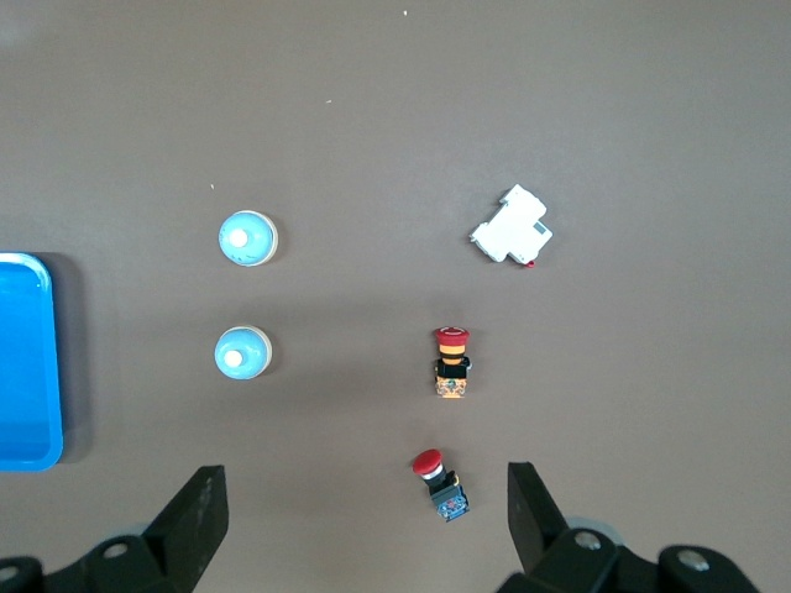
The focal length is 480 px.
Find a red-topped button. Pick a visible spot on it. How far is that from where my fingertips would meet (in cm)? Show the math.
Where the fingertips would meet: at (366, 472), depth ≈ 16.4 cm
Red-topped button: at (429, 460), depth ≈ 56.5 cm
Forward = object depth - fingertip depth = 56.5 - 16.4 = 40.1 cm
Right of the fingertips ≈ 4.7 cm
Down from the fingertips ≈ 13.2 cm
Distance = sqrt(forward^2 + right^2 + down^2) = sqrt(40.1^2 + 4.7^2 + 13.2^2) = 42.5 cm
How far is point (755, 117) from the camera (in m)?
0.526
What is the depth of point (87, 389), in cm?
59.0
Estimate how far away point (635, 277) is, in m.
0.551
